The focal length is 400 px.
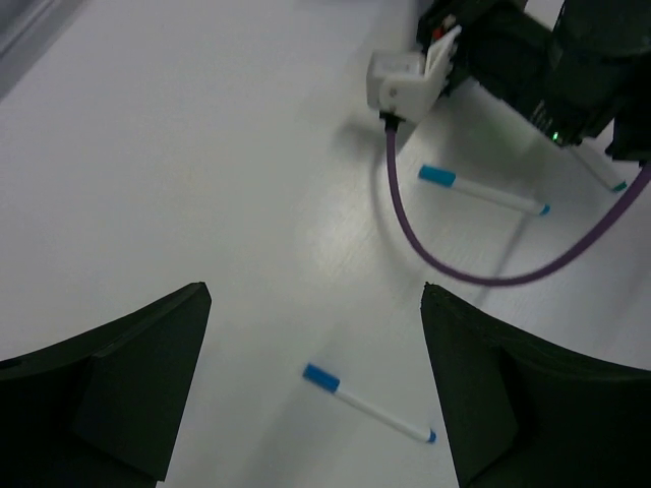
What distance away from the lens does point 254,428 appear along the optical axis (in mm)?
325

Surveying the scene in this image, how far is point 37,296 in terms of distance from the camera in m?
0.329

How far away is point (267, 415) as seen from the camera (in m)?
0.327

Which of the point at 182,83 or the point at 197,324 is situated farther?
the point at 182,83

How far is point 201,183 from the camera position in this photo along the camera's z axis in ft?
1.149

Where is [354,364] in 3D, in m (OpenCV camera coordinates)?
(0.021, 0.102, 0.337)

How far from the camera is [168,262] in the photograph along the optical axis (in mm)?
339

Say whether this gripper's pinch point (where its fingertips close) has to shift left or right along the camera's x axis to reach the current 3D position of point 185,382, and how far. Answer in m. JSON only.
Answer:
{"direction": "left", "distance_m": 0.039}

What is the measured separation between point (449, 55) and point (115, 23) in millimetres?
302

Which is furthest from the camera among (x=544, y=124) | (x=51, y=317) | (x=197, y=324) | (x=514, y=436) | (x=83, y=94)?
(x=83, y=94)

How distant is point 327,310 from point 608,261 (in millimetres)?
264

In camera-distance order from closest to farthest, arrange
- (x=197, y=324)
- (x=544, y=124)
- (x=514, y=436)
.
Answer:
(x=514, y=436) < (x=197, y=324) < (x=544, y=124)

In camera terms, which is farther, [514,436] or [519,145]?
[519,145]

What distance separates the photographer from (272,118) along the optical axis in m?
0.363

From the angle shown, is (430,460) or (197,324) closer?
(197,324)

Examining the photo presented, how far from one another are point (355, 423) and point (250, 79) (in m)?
0.318

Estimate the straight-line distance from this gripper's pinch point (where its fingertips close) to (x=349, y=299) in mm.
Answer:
199

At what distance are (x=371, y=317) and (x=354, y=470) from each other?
0.125m

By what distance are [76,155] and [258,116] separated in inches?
6.42

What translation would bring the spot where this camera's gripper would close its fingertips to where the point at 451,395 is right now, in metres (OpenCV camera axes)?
(0.042, 0.025, -0.036)

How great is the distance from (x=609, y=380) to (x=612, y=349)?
1.249ft

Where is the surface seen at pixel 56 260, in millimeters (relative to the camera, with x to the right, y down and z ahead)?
(-231, 14, 334)

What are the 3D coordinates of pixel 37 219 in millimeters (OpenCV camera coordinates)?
(-250, -22, 337)

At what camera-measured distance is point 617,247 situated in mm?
367

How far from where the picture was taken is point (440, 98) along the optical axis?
1.233ft

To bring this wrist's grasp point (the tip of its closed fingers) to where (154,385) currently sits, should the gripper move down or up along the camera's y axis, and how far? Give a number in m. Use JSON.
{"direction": "down", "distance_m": 0.019}

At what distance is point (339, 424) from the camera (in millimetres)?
330
